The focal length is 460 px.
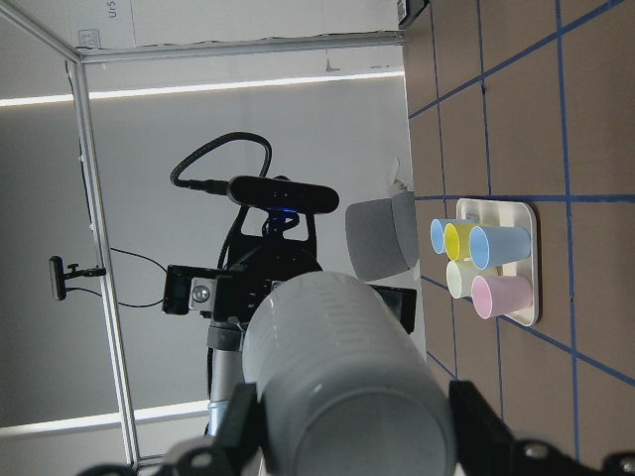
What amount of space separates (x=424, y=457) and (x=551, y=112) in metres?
0.70

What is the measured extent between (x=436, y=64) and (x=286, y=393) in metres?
1.13

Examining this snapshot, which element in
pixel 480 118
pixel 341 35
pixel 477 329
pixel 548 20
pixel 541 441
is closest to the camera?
pixel 541 441

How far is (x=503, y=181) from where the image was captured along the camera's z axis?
86.4 centimetres

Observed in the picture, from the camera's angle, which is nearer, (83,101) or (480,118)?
(480,118)

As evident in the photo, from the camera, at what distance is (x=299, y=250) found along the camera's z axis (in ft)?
1.11

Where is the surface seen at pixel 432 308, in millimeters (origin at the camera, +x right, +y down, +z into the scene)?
(326, 205, 1336)

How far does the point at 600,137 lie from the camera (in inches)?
23.77

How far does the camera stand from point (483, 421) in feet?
0.41

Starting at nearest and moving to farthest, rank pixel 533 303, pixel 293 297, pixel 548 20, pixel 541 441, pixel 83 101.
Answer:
pixel 541 441 < pixel 293 297 < pixel 548 20 < pixel 533 303 < pixel 83 101

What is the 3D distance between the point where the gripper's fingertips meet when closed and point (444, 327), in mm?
1163

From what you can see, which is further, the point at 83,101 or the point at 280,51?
the point at 280,51

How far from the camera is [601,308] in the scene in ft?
2.09

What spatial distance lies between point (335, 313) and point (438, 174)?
1084 mm

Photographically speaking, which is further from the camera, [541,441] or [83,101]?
[83,101]

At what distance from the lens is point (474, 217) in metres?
0.99

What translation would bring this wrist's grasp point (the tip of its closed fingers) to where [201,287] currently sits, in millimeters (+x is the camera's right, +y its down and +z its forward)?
(-77, -30, 96)

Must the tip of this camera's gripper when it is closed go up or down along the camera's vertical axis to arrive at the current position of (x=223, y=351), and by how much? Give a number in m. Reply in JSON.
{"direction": "down", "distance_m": 0.053}

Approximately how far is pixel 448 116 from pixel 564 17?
436mm

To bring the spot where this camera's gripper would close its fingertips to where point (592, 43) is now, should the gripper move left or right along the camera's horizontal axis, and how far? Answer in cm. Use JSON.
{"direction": "right", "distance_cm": 34.4}

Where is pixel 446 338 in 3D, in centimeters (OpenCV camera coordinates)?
(34.3, 27.1, 124.2)

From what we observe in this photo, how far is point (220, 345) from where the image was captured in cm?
45.0

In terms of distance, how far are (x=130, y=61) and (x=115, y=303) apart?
67.6 centimetres

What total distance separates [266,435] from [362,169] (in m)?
2.22

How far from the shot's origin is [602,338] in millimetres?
641

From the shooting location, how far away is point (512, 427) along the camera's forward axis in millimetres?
931

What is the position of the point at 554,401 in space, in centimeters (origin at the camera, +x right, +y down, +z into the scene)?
(39.5, 27.5, 77.4)
